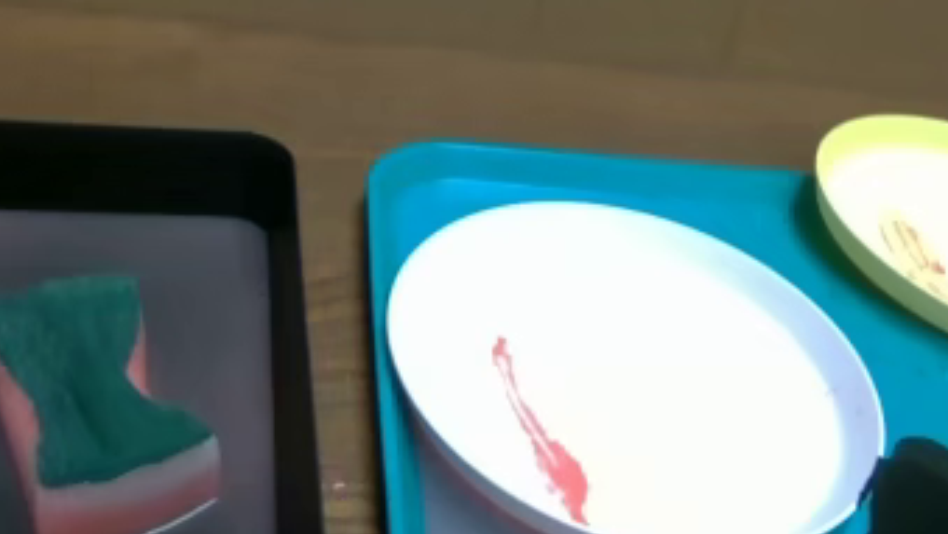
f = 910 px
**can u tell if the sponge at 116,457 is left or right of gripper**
Left.

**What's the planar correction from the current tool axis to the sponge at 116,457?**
91 mm left, then 119 mm down.

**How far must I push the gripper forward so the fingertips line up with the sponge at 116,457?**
124 mm.

